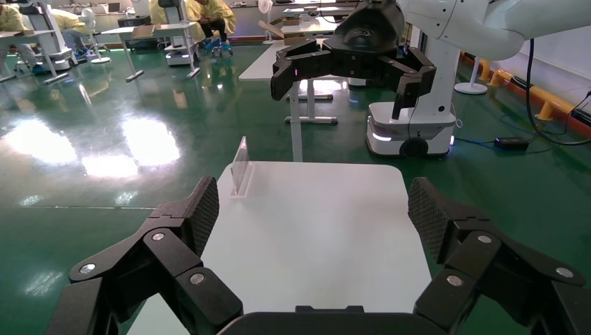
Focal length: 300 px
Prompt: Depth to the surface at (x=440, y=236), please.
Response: 12.4 cm

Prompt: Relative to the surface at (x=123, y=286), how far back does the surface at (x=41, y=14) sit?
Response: 341.3 cm

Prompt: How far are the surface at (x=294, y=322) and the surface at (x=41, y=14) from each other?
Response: 491.4 cm

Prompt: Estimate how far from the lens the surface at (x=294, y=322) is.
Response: 7.0 cm

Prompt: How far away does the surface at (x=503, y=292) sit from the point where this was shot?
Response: 10.3 cm

